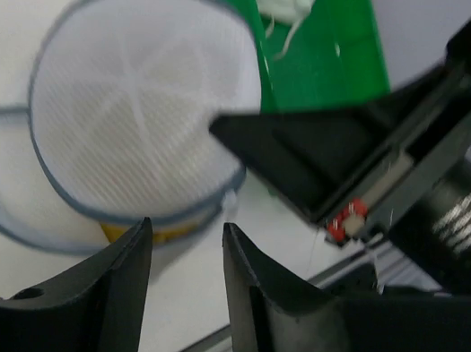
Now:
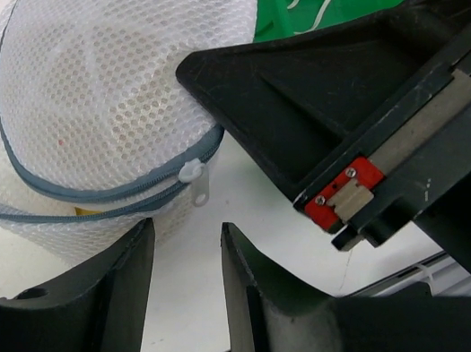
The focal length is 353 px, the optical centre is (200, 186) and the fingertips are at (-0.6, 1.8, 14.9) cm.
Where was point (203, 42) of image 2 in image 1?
[226, 104]
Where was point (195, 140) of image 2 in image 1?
[229, 178]
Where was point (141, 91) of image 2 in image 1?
[183, 140]
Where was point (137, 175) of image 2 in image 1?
[185, 202]
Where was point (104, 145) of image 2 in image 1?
[155, 180]
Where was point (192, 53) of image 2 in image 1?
[219, 112]
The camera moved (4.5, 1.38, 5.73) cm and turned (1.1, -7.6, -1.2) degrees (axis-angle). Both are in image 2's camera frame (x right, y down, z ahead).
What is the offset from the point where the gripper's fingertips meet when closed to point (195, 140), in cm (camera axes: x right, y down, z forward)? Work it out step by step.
Same point in image 1: (229, 178)
Lens distortion: small
With the camera's turn undone = (229, 178) rotated by (-1.1, 7.6, 1.2) degrees = (277, 186)
Disparity in x = 277 - 195 = 82 px
Pixels from centre = 277 - 200 = 77 px
Depth = (focal length * move right - pixels from centre * move ahead) / disparity = (353 * 4.5 - 77 * 5.73) / 82 = (1588.5 - 441.21) / 82 = 1147.29 / 82 = 14.0 cm
Right of the camera = (x - centre x) * depth / focal length = (195 - 200) * 14.0 / 353 = -0.2 cm
Down from the camera = (y - centre y) * depth / focal length = (140 - 186) * 14.0 / 353 = -1.8 cm
From the fingertips = (right, down, depth) - fingertips = (-0.2, -1.8, 14.0) - (-0.6, 1.8, 14.9) = (0.4, -3.6, -0.9) cm
Between the fingers? no
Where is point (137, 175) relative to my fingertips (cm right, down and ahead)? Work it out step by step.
Same point in image 1: (185, 202)
Lens distortion: small
With the camera's turn undone = (185, 202) rotated by (-1.1, 7.6, 1.2) degrees = (232, 209)
Disparity in x = 232 - 137 = 95 px
Pixels from centre = 232 - 200 = 32 px
Depth = (focal length * move right - pixels from centre * move ahead) / disparity = (353 * 4.5 - 32 * 5.73) / 95 = (1588.5 - 183.36) / 95 = 1405.14 / 95 = 14.8 cm
Right of the camera = (x - centre x) * depth / focal length = (137 - 200) * 14.8 / 353 = -2.6 cm
Down from the camera = (y - centre y) * depth / focal length = (175 - 186) * 14.8 / 353 = -0.5 cm
From the fingertips = (right, down, depth) - fingertips = (-2.6, -0.5, 14.8) - (-0.6, 1.8, 14.9) = (-2.0, -2.3, -0.1) cm
Between the fingers? no
